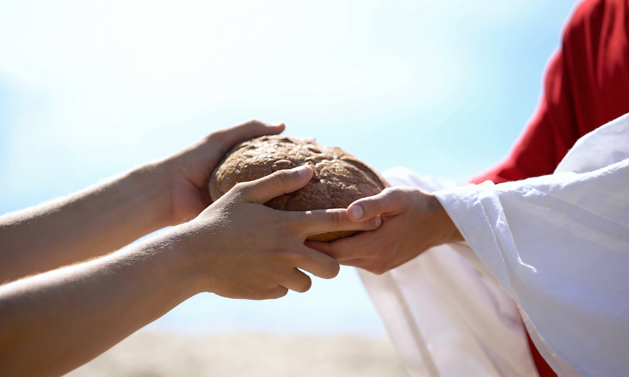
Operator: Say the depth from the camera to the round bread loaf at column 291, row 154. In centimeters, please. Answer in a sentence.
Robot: From the lens, the round bread loaf at column 291, row 154 is about 53.0 cm away.
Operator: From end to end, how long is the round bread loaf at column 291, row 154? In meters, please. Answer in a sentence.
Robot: Measured along its longest side, the round bread loaf at column 291, row 154 is about 0.170 m.
